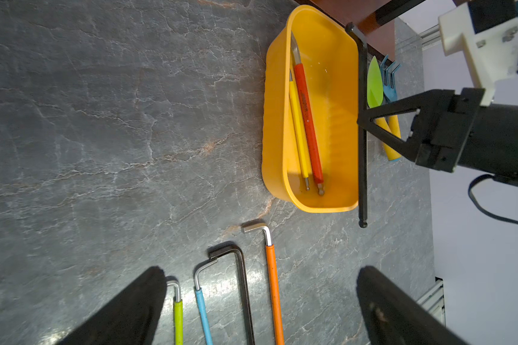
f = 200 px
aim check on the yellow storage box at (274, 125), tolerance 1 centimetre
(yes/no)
no
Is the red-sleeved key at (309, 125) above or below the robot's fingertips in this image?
above
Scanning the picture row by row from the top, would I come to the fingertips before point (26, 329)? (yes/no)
yes
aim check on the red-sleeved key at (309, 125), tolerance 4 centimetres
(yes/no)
no
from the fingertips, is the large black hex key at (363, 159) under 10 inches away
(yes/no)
yes
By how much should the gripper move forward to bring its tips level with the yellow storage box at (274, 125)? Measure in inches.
~6.9 inches
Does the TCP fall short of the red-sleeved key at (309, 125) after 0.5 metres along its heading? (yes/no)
no
